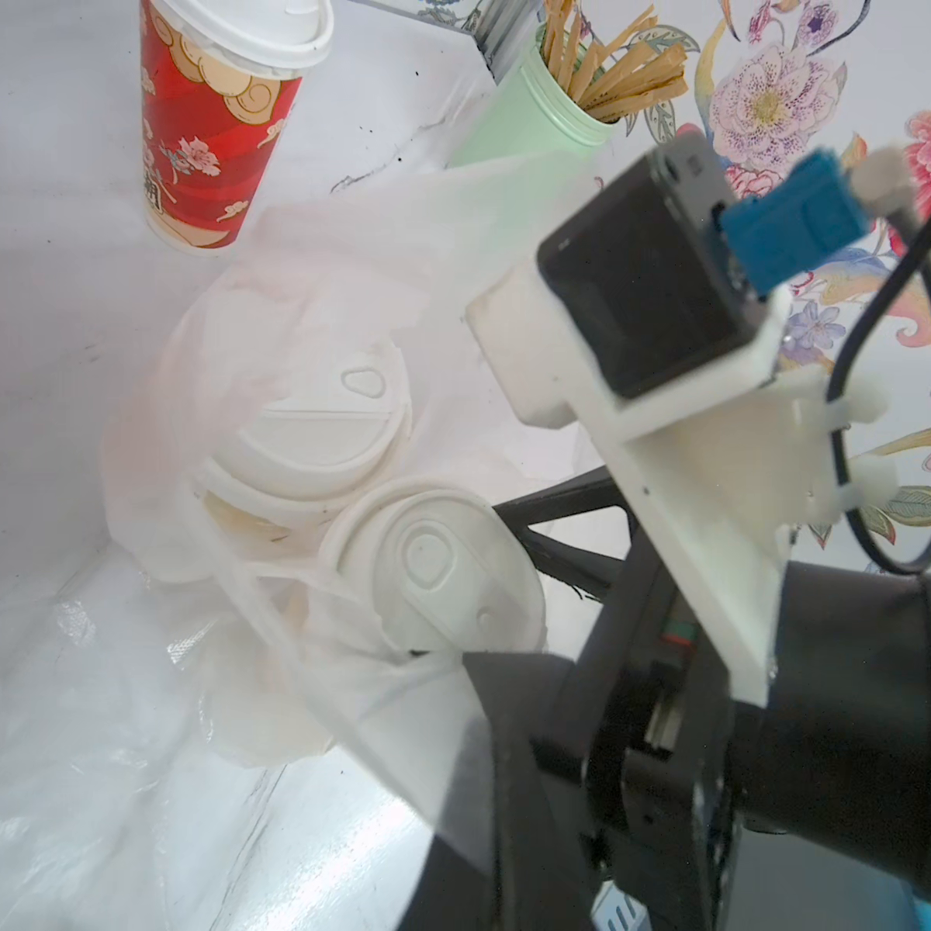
**how to center the jaws on the white lid at pixel column 279, row 33? left or right, up or down, how much
[centimetres]**
10.1 cm to the left and 14.2 cm up

**Range to the white lid at pixel column 279, row 33 (centimetres)?**
about 24.2 cm

**Work out how far the round plastic cup at pixel column 460, row 583 is from the camera's viewpoint. [centimetres]**
about 16.2 cm

